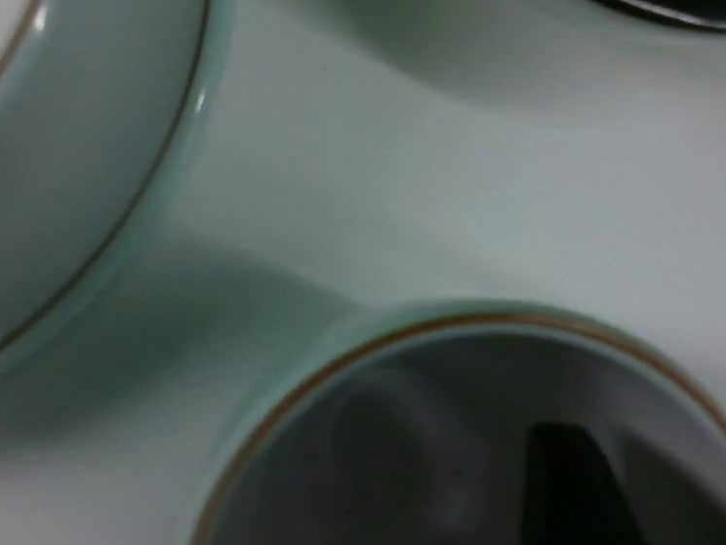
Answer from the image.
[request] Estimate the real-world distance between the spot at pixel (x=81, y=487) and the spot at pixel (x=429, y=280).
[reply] 76mm.
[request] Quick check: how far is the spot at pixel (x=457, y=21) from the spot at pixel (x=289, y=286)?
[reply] 62mm.
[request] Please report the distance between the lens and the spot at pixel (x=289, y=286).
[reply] 170mm.
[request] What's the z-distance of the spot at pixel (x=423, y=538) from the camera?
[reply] 172mm.
